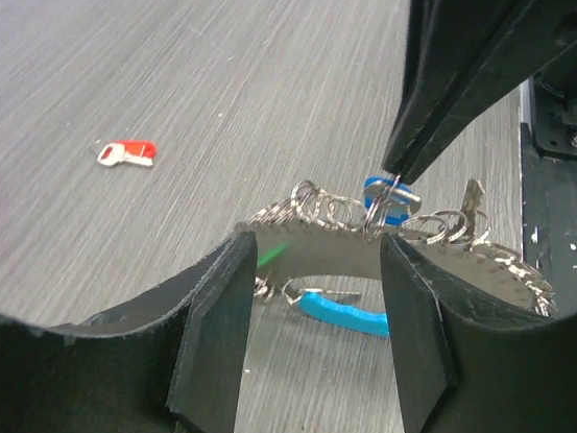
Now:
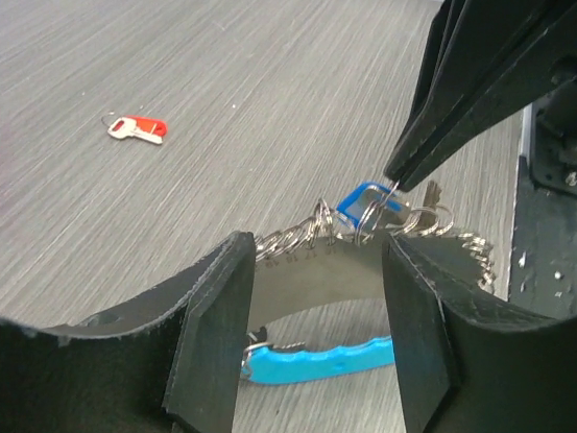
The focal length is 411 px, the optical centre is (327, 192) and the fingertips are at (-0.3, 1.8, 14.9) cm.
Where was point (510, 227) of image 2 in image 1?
[519, 202]
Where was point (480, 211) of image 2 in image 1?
[486, 188]
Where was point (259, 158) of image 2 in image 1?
[252, 166]
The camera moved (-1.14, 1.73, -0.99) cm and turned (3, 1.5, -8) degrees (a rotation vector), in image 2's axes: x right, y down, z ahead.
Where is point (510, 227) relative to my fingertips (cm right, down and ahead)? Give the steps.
In image 1: (519, 202)
Lens distortion: small
With the camera's turn undone = (519, 202) rotated by (-3, -1.5, 8) degrees = (502, 249)
Shift in y = 249 - 227 = 22 px
Pixels from centre = 249 - 192 = 57 px
Depth = (focal length × move down - pixels from centre × move ahead) / shift = (411 × 1.73 - 57 × (-0.99)) / 22 = (711.03 - (-56.43)) / 22 = 767.46 / 22 = 34.9 cm
Right of the camera ≈ 15.7 cm
Down from the camera ≈ 3.1 cm
Offset = (right, down, depth) - fingertips = (15.7, 3.1, 34.9) - (-0.3, 1.8, 14.9) = (16.0, 1.3, 20.0) cm
Between the fingers? no
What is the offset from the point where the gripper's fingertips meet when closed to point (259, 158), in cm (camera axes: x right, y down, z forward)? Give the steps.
In image 1: (252, 166)
Lens distortion: small, but the parallax is too slight for a reliable depth
Depth ≈ 37.6 cm
Right of the camera = (x - centre x) × depth / focal length = (259 - 327) × 37.6 / 411 = -6.2 cm
Down from the camera = (y - centre y) × depth / focal length = (158 - 192) × 37.6 / 411 = -3.1 cm
Offset = (right, down, depth) - fingertips = (-6.2, -3.1, 37.6) - (-0.3, 1.8, 14.9) = (-5.9, -4.9, 22.7) cm
Between the fingers? no
